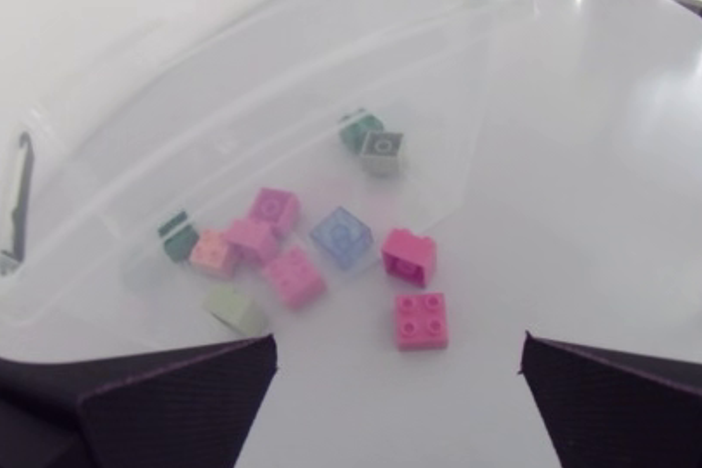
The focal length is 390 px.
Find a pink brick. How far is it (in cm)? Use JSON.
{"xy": [420, 307], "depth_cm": 24.3}
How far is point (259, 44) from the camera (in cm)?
49.2
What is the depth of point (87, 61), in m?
0.370
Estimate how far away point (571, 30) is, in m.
0.462
